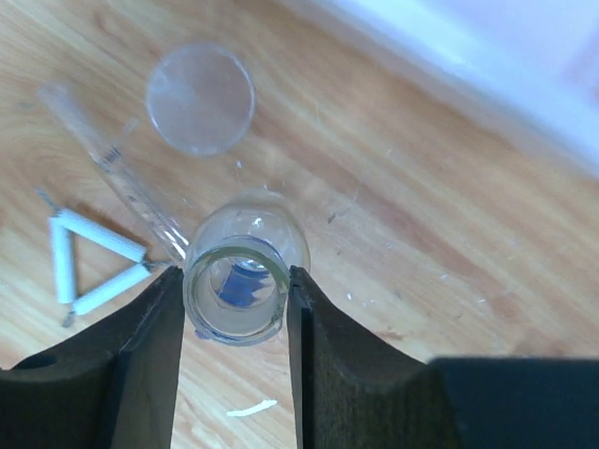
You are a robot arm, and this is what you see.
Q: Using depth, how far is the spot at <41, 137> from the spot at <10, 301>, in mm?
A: Approx. 109 mm.
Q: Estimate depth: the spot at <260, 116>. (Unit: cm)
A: Approx. 27 cm.
